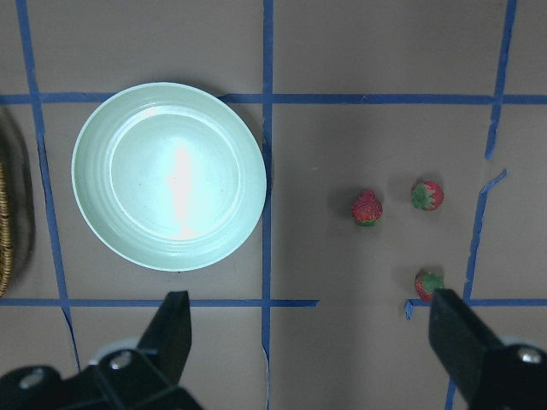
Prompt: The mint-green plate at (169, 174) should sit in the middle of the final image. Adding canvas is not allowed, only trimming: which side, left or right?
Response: Right.

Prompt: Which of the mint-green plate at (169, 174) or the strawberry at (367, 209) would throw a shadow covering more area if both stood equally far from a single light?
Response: The mint-green plate.

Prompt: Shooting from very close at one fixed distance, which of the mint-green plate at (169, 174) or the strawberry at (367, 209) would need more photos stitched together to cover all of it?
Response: The mint-green plate.

